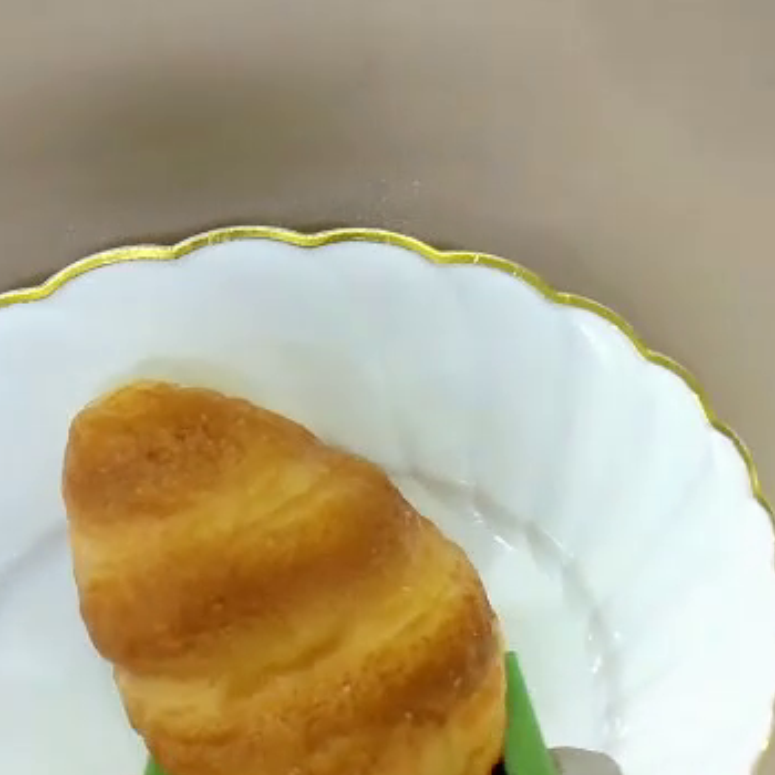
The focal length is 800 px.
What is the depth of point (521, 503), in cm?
13.2
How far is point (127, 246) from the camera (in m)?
0.110
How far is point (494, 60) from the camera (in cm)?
11.4
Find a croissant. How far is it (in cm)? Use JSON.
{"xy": [302, 636], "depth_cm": 10.3}
